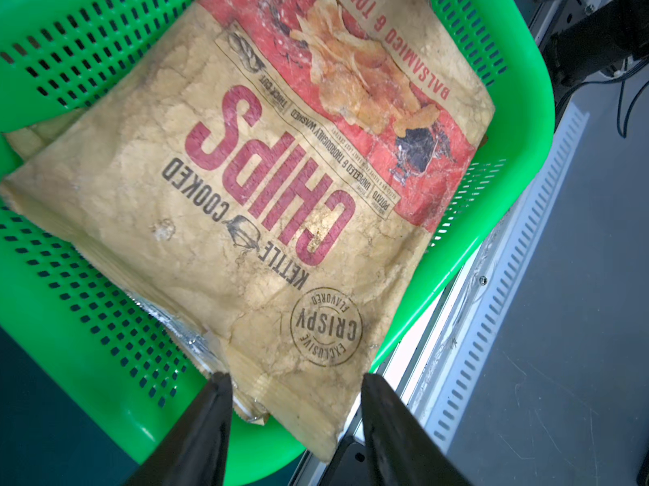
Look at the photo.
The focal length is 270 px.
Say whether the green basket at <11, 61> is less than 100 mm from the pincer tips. No
